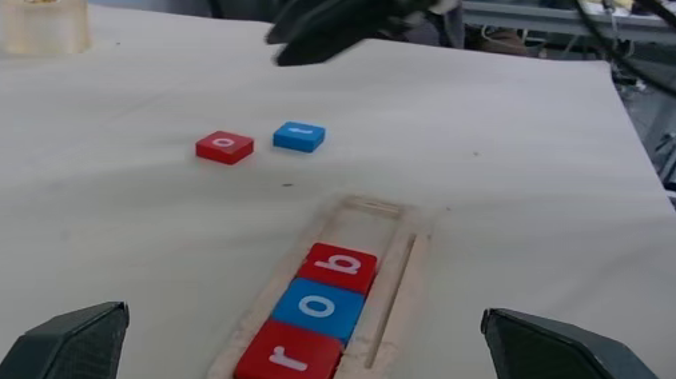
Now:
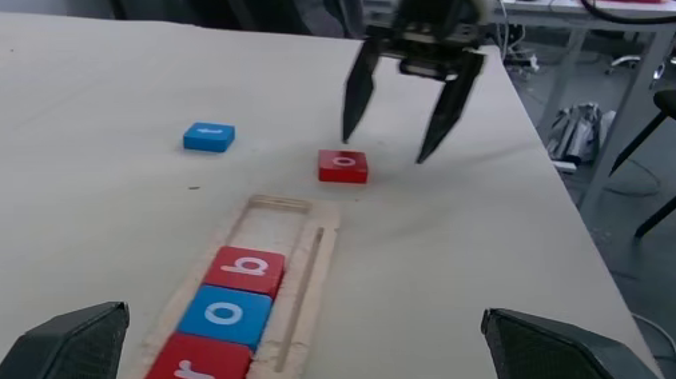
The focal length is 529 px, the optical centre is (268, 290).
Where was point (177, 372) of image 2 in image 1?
[271, 357]
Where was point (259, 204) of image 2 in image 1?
[352, 206]
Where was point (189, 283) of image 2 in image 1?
[282, 275]
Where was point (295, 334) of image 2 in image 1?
[385, 334]
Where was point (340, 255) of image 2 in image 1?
[431, 261]
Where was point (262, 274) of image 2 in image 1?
[355, 273]
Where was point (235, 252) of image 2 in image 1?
[329, 250]
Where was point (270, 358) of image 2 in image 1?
[360, 354]
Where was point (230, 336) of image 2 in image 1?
[322, 329]
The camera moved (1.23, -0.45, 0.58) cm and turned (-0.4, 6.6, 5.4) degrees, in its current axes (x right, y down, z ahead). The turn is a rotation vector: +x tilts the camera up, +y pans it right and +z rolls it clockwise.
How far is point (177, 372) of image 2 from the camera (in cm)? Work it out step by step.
Same point in image 1: (271, 357)
Lens distortion: small
With the camera's turn undone = (271, 357) rotated by (0.4, -6.6, -5.4) degrees = (216, 356)
Parallax in x = 216 - 177 = 39 px
Pixels from centre = 216 - 268 = -52 px
Depth = (focal length * move right - pixels from centre * move ahead) / parallax = (529 * 1.23 - (-52) * 0.58) / 39 = (650.67 - (-30.16)) / 39 = 680.83 / 39 = 17.5 cm
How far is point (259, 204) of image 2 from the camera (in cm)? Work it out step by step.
Same point in image 1: (352, 206)
Lens distortion: small
With the camera's turn undone = (352, 206) rotated by (0.4, -6.6, -5.4) degrees = (282, 199)
Parallax in x = 282 - 259 = 23 px
Pixels from centre = 282 - 268 = 14 px
Depth = (focal length * move right - pixels from centre * move ahead) / parallax = (529 * 1.23 - 14 * 0.58) / 23 = (650.67 - 8.12) / 23 = 642.55 / 23 = 27.9 cm
